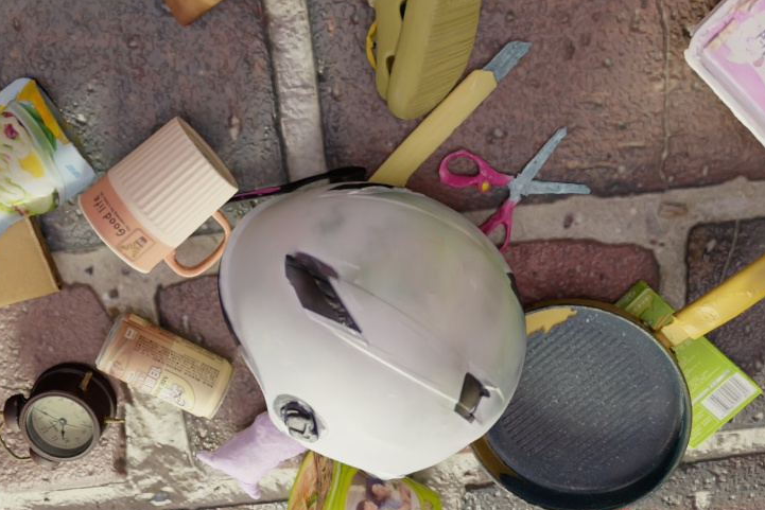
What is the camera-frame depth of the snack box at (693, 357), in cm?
88.9
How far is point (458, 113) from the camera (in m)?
0.80
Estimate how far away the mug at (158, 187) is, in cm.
80.8
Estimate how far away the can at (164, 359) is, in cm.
88.2
